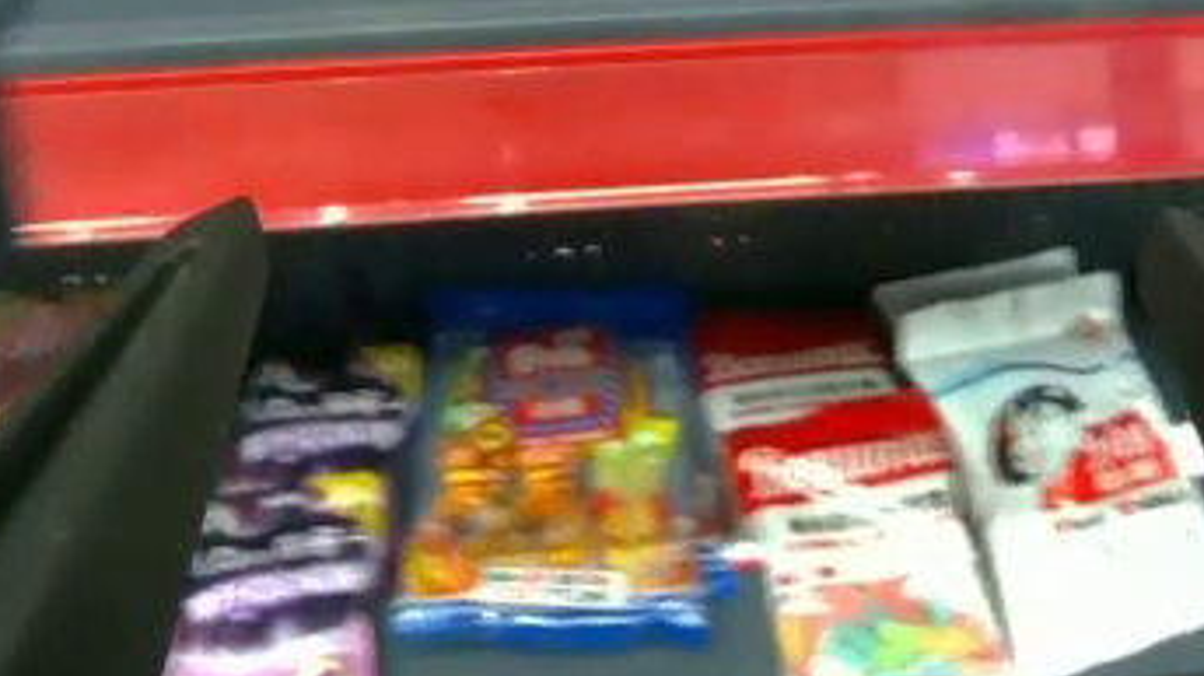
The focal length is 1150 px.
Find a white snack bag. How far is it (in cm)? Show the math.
Position in the image: (1104, 544)
Edge pixels: (1004, 291), (1144, 647)
Apparent size = √((1144 − 1004)² + (647 − 291)²) = 383 px
True size ≈ 21.3 cm
Distance = focal length × true size ÷ apparent size = 1150 × 21.3 ÷ 383 = 64.0 cm
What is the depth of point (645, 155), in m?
0.281
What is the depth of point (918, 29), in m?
0.281
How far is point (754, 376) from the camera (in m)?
0.705
